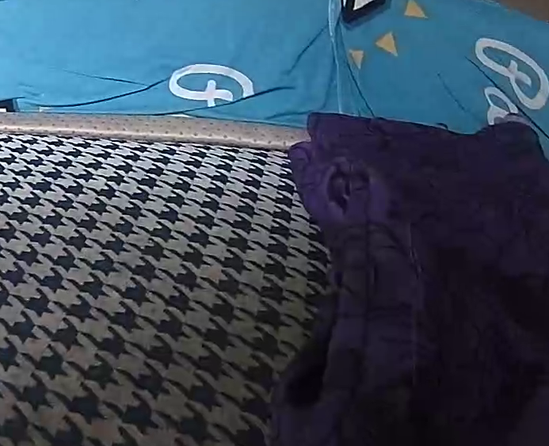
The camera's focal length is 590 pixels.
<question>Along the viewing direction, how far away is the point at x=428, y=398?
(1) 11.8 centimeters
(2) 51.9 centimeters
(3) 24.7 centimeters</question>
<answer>(3) 24.7 centimeters</answer>
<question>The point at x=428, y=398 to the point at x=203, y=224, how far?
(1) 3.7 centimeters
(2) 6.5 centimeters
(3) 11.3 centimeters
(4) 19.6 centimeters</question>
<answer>(4) 19.6 centimeters</answer>
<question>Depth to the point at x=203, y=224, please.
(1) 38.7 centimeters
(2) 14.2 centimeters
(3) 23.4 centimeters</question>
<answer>(1) 38.7 centimeters</answer>
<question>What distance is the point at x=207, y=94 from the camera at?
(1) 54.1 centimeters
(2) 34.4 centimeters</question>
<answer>(1) 54.1 centimeters</answer>
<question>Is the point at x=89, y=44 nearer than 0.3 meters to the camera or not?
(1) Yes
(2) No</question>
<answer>(2) No</answer>
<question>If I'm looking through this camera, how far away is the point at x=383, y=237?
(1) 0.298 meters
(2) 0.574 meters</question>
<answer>(1) 0.298 meters</answer>
